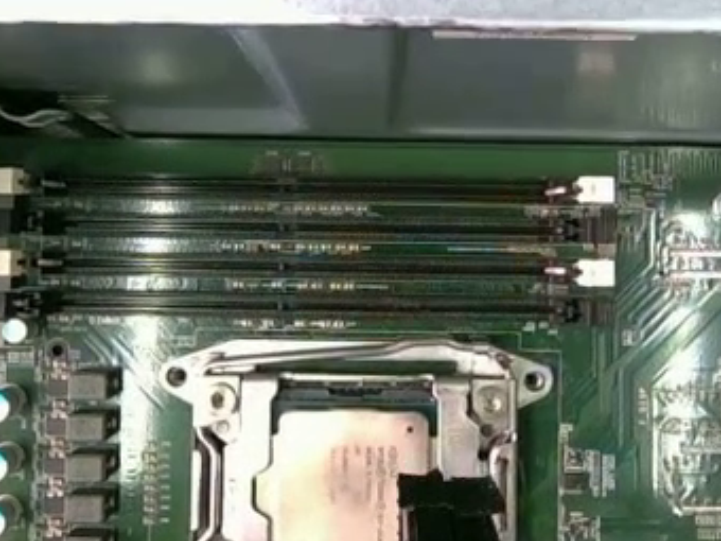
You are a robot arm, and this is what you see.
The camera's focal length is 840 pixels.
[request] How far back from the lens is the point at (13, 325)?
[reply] 22.2 cm
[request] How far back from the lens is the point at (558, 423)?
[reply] 22.6 cm
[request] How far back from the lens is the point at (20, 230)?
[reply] 21.7 cm
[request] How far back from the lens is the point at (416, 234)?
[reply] 22.4 cm
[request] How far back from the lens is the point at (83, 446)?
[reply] 22.9 cm
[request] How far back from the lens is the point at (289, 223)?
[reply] 22.5 cm
